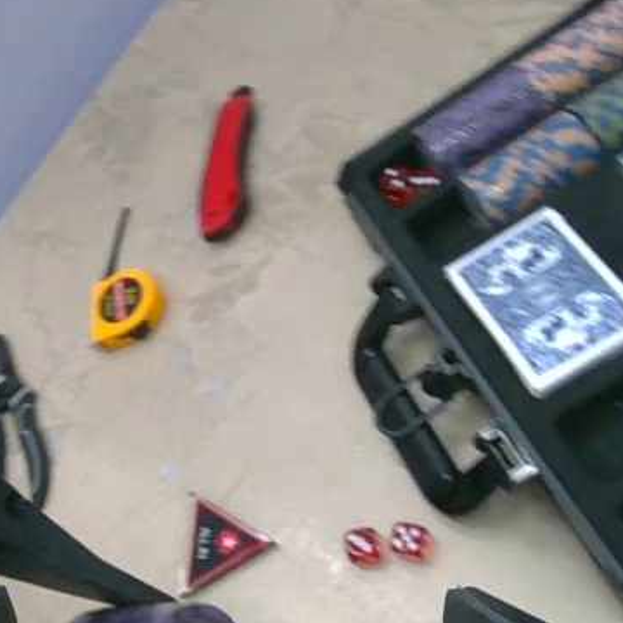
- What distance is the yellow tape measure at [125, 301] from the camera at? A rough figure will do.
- About 0.58 m
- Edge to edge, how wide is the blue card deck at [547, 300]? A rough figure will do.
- About 0.07 m
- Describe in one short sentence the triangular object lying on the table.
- It is a black triangle with a red border and a red circle on it.
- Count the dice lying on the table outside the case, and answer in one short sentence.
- There are two dice on the table outside the case.
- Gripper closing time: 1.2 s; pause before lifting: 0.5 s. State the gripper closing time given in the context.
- 1.2 s
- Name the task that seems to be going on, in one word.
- Tidying
